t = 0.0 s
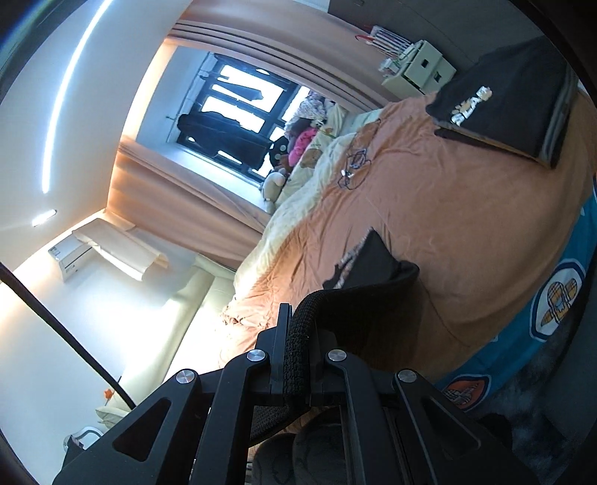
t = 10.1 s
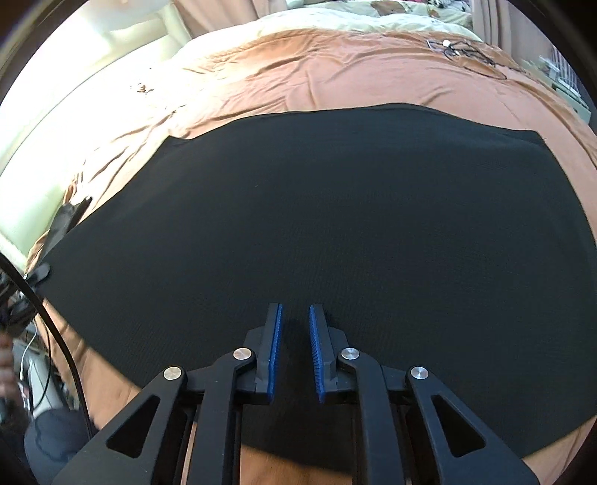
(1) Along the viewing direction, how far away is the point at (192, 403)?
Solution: Measured from the camera, the point at (192, 403) is 2.5 inches away.
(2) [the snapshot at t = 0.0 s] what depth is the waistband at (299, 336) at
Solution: From where the picture was taken, the waistband at (299, 336) is about 3.6 inches away.
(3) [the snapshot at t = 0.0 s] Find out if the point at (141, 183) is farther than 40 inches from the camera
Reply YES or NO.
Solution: YES
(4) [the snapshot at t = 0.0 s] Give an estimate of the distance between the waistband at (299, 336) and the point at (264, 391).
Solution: The real-world distance between the waistband at (299, 336) and the point at (264, 391) is approximately 1.2 inches.
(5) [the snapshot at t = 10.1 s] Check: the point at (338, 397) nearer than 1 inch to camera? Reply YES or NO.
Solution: NO
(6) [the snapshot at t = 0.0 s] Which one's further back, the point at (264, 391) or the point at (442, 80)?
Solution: Between the point at (264, 391) and the point at (442, 80), the more distant from the lens is the point at (442, 80).
